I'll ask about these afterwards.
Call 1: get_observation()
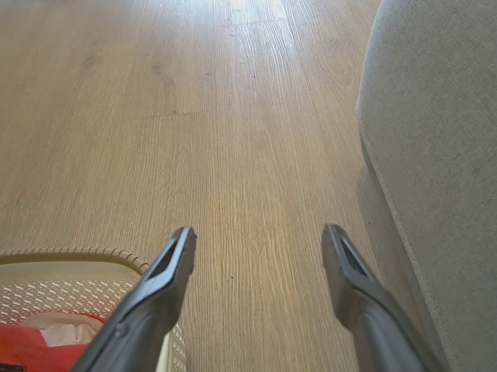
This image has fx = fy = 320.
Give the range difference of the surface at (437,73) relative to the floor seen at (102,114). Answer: -38.5 cm
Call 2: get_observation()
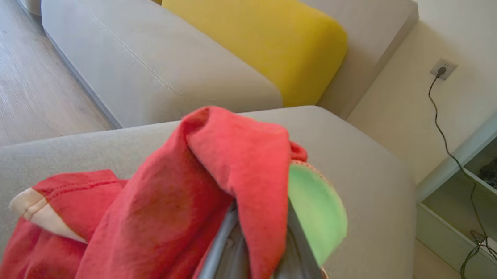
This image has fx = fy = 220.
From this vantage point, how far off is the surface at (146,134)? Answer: 32.1 cm
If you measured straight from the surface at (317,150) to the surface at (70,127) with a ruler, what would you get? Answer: 75.9 cm
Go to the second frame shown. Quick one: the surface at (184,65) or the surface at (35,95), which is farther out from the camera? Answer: The surface at (35,95)
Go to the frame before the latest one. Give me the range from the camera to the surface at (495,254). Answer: 17.7 cm
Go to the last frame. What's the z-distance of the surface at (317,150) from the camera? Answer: 47.0 cm
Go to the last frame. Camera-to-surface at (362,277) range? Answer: 25.1 cm
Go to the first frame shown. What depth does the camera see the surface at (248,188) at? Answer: 46.5 cm
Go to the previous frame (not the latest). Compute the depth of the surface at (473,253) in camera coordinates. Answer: 19.6 cm
